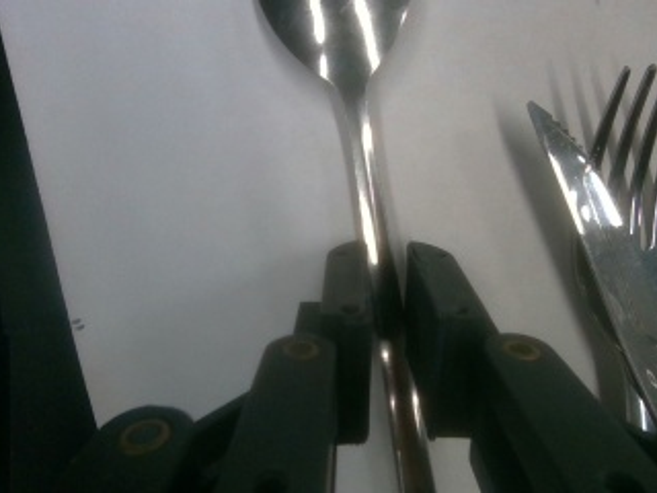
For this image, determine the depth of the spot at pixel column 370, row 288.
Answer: approximately 91 mm
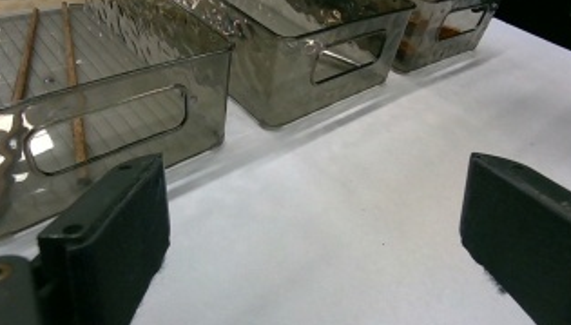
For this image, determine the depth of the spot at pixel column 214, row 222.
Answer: approximately 228 mm
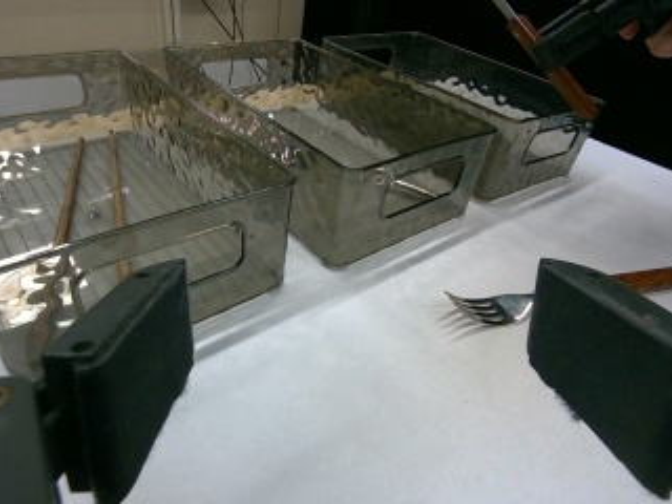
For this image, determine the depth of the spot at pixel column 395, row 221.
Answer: approximately 320 mm
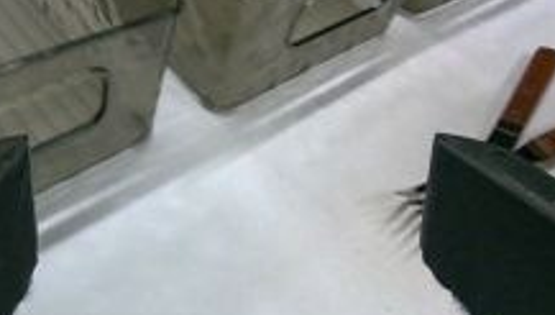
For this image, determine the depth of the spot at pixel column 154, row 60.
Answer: approximately 208 mm
